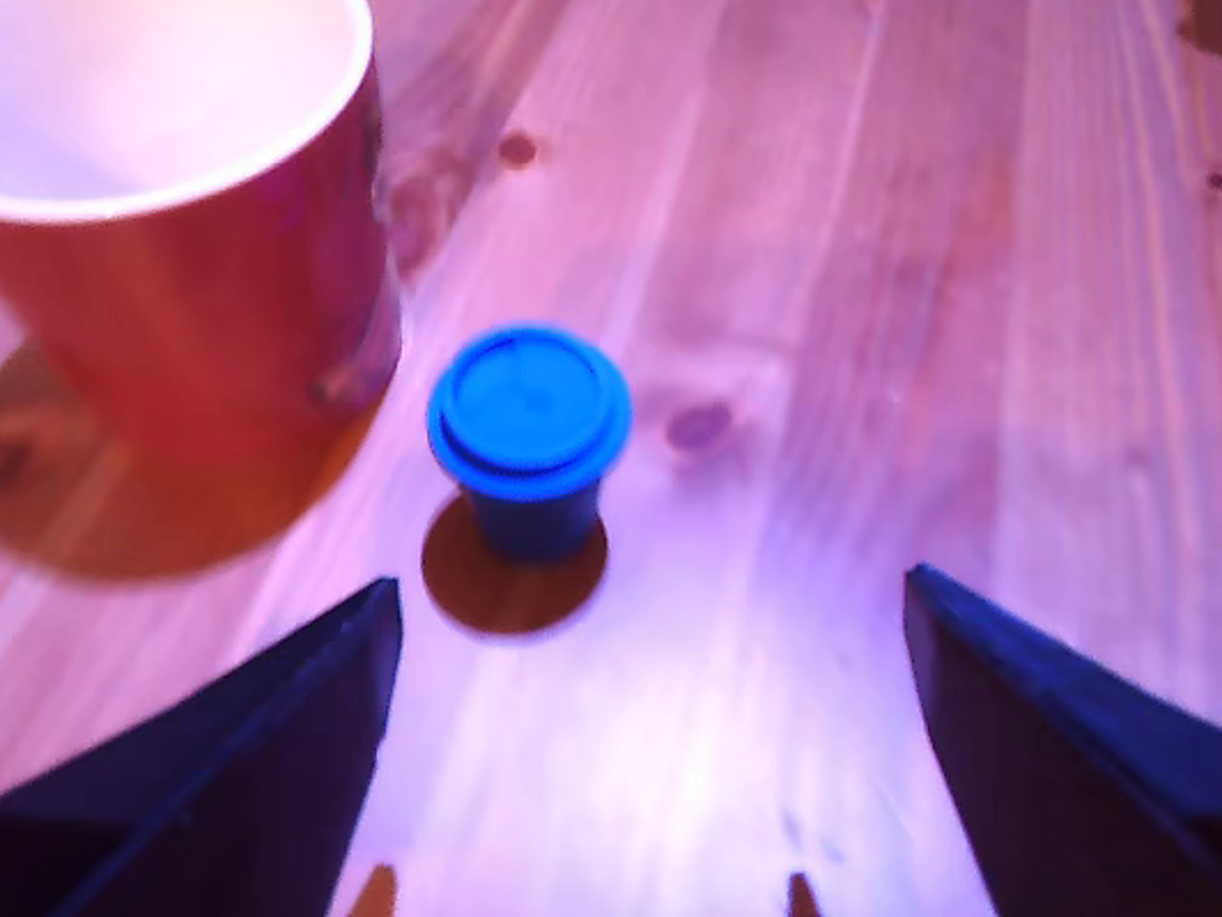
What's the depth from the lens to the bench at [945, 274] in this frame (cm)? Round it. 26 cm
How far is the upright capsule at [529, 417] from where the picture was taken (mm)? 178 mm
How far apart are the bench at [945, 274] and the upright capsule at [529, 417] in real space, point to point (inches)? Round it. 5 in
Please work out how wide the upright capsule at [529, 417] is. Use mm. 34 mm
